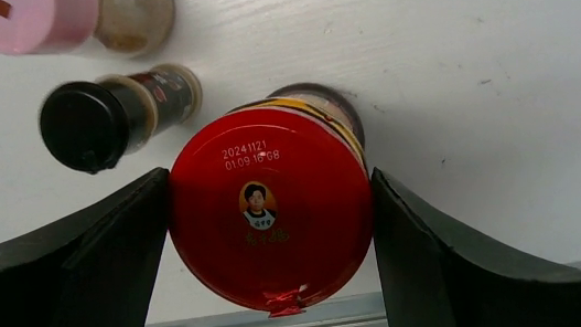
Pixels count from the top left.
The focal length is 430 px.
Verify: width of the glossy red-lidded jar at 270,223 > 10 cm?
no
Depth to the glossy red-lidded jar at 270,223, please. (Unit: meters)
0.131
